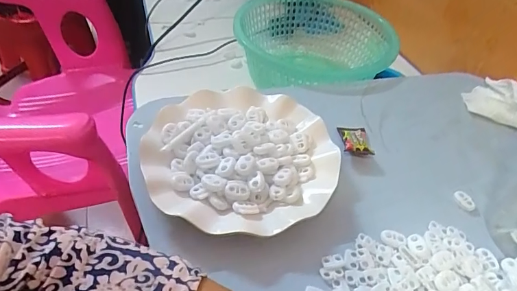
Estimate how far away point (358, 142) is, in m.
0.412
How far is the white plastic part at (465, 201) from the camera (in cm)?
37.5
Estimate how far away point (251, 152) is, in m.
0.361
